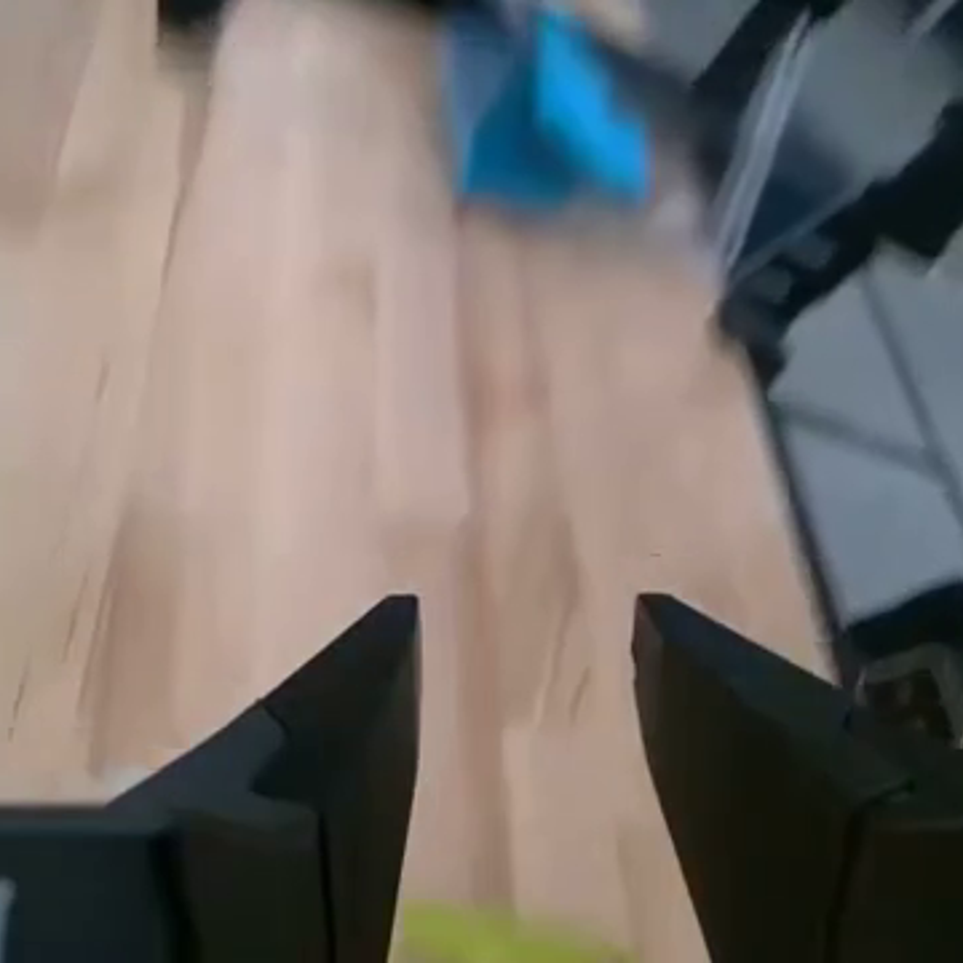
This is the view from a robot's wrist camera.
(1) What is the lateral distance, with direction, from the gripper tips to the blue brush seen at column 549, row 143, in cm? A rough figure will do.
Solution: Right: 4 centimetres
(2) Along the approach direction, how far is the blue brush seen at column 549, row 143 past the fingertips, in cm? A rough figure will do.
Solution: Roughly 41 centimetres
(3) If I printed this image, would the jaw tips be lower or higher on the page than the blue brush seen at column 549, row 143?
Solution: Lower
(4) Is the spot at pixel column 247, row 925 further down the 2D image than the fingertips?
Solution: Yes
